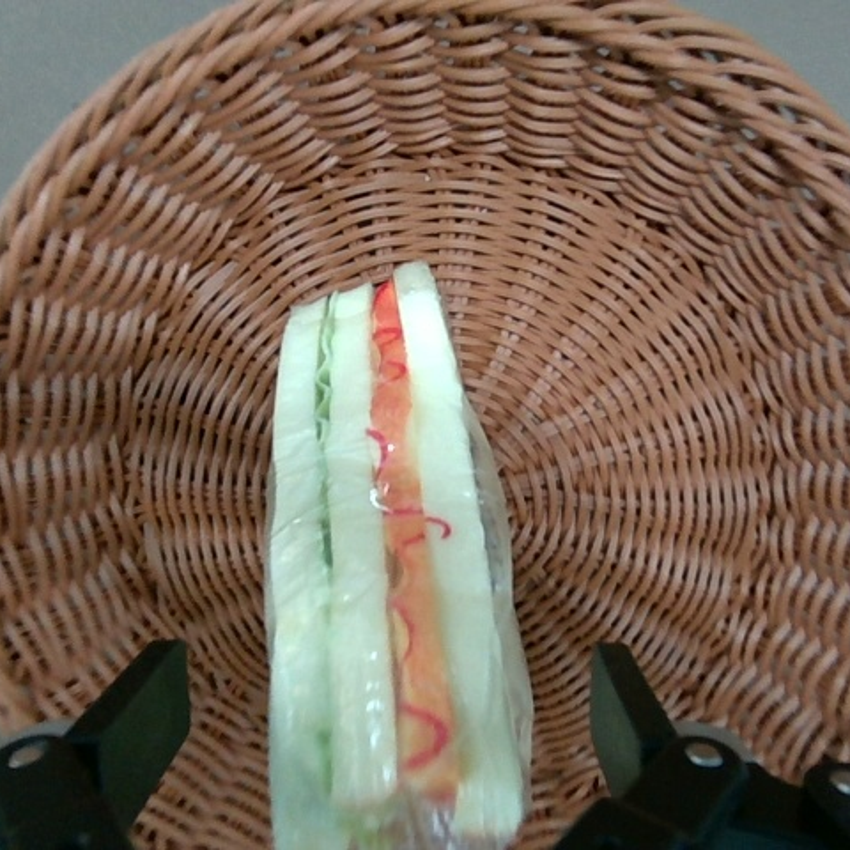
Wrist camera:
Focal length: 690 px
Question: fingertips to the reddish-brown woven wicker basket @ (725, 355), forward component along the gripper's axis only? Report lengths in mm. No need to be exact. Just the number.
Answer: 71

Question: The gripper must shift which way to line up with the reddish-brown woven wicker basket @ (725, 355), left or right?
Answer: right

Question: How big is the gap between the gripper tips and the triangular pale-bread sandwich @ (390, 585)? Report lengths in mm. No need to be exact. Just the number.
Answer: 31

